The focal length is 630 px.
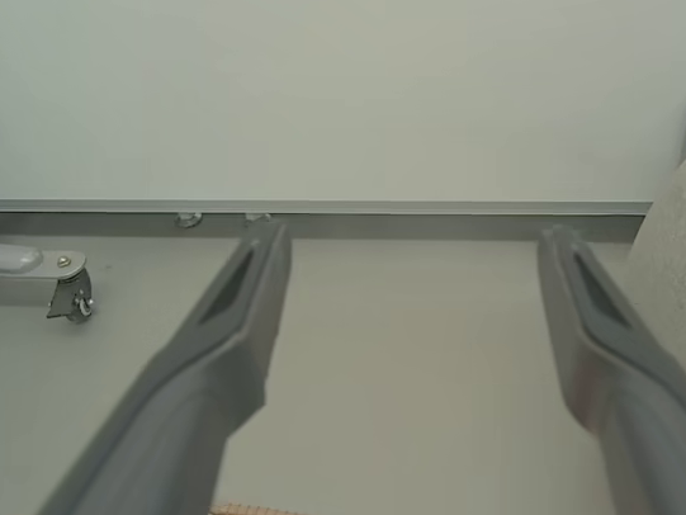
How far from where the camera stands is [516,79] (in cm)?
65.0

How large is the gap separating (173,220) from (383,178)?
394mm

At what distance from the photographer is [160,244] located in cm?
98.8

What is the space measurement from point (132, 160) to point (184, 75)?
5.59 inches

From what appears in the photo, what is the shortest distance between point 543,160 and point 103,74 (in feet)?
1.682

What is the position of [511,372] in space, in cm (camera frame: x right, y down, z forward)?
(18.5, 12.5, 67.9)

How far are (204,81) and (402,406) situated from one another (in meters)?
0.422

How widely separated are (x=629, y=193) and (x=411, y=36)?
12.07 inches

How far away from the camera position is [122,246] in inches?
39.34

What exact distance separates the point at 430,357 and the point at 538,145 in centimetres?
27.0

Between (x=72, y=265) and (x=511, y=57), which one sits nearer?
(x=511, y=57)

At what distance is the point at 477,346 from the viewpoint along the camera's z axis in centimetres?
72.0

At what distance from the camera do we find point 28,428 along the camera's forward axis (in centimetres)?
71.9

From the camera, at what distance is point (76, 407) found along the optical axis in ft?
2.412

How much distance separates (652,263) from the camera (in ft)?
1.391

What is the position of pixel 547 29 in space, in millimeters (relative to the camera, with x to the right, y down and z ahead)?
(207, -232, 616)

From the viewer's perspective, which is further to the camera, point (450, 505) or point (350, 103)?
point (350, 103)

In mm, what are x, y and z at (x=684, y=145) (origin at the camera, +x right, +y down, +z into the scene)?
(369, -122, 649)

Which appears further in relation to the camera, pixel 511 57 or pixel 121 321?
pixel 121 321

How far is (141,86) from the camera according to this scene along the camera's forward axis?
0.737 meters

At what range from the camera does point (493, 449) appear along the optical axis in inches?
23.77
